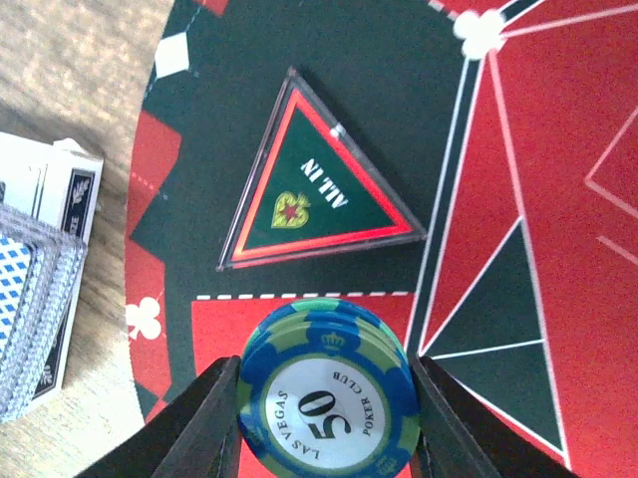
point (123,184) depth estimate: 5.5 in
sensor-to-point (81,95) distance: 5.5 in
Distance (point (433,174), point (81,95)): 5.1 in
point (145,215) distance from viewpoint: 5.5 in
point (94,60) distance to camera: 5.5 in
distance point (389,53) to point (145,215): 4.0 in
